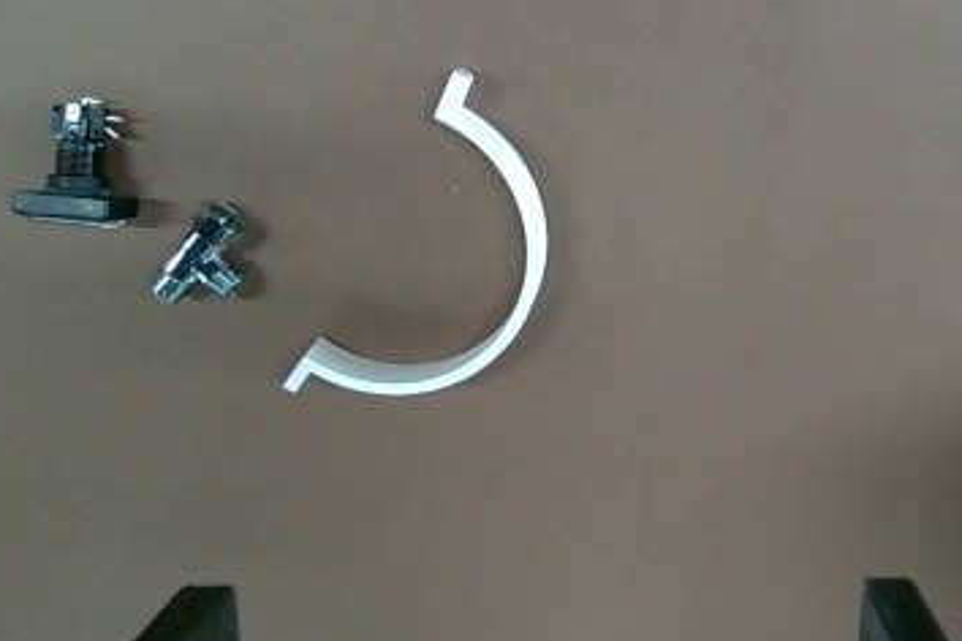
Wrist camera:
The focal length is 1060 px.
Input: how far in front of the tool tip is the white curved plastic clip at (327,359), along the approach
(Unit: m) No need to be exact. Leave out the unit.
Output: 0.40
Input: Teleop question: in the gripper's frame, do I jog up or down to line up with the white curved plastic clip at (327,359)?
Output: down
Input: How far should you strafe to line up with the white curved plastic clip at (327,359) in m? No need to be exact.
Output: left: 0.15
